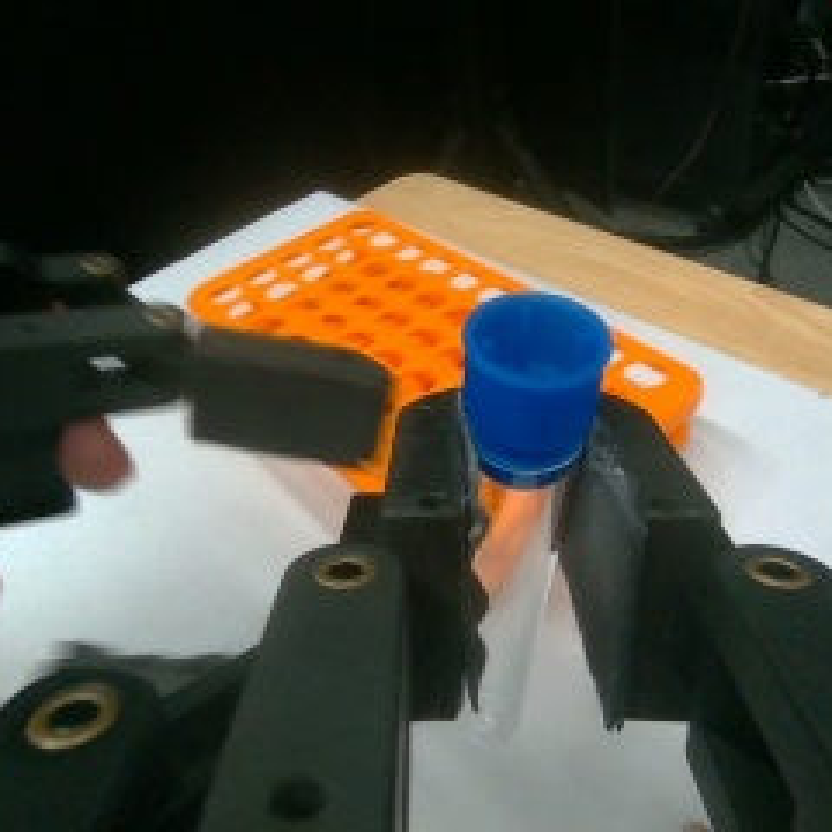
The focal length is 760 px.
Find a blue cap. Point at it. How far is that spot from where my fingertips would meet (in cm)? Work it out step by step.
Where the fingertips would meet: at (501, 459), depth ~ 11.2 cm
Blue cap: at (539, 338), depth ~ 7.2 cm
Ahead = object depth - fingertip depth = 7.2 - 11.2 = -4.0 cm
Right of the fingertips ~ 0.0 cm
Down from the fingertips ~ -1.4 cm
Distance = sqrt(ahead**2 + right**2 + down**2) = sqrt((-4.0)**2 + 0.0**2 + (-1.4)**2) = 4.2 cm
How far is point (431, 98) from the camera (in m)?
1.558
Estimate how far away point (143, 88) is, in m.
1.013
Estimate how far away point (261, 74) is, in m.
1.188
